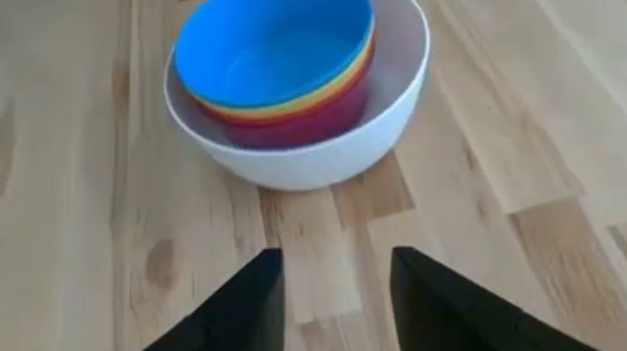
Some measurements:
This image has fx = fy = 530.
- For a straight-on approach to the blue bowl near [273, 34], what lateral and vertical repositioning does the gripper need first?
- Jog 1.0 inches to the left and 0.8 inches up.
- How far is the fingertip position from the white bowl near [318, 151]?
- The fingertips are 6.4 inches from the white bowl near [318, 151].
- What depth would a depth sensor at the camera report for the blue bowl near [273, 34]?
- Somewhere near 14.3 inches.
